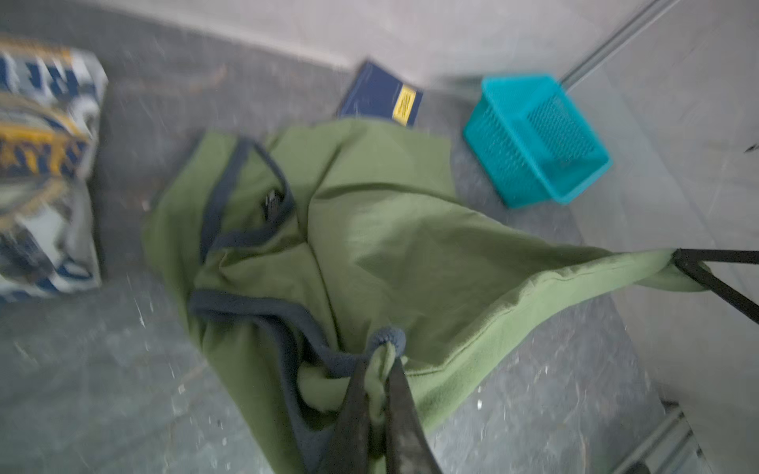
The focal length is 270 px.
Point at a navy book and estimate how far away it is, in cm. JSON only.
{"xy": [380, 96], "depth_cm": 50.6}
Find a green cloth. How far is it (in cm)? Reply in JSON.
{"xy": [412, 239], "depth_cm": 32.7}
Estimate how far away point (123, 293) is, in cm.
25.3
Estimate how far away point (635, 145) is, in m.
0.612
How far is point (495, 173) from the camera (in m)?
0.550
